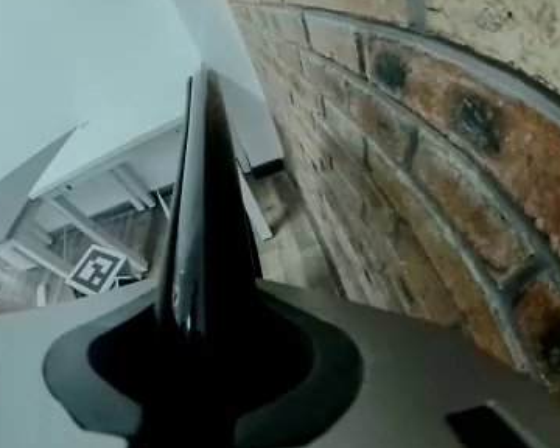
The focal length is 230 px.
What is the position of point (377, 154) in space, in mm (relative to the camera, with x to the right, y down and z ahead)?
(103, -66, 241)

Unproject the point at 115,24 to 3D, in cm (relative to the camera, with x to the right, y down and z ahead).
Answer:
(-61.1, -77.9, 54.7)

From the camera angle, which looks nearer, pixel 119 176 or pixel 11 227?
pixel 11 227

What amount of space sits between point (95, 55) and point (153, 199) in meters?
0.99

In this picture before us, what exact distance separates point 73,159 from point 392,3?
943mm

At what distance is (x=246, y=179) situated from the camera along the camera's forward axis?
1383mm

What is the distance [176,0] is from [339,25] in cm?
84.7

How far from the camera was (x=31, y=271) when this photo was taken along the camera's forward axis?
1.34 meters

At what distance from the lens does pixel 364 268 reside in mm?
475

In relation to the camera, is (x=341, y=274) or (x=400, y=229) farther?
(x=341, y=274)

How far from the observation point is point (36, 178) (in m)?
0.64

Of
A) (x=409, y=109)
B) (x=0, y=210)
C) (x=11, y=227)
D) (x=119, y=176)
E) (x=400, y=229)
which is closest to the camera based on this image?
(x=409, y=109)

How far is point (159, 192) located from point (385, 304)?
4.712ft

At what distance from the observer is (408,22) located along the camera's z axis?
4.17 inches

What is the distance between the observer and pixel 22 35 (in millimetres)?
391

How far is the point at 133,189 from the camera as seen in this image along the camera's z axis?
1.28 meters

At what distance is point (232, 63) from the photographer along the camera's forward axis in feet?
2.67

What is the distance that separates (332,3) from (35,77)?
4.408ft

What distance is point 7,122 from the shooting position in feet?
2.12

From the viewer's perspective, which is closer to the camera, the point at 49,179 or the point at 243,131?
the point at 49,179

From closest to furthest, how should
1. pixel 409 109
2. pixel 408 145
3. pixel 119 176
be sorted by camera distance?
pixel 409 109 < pixel 408 145 < pixel 119 176

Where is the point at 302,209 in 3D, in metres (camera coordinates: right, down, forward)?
(0.111, -0.070, 1.188)

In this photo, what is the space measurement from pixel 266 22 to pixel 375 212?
385 mm
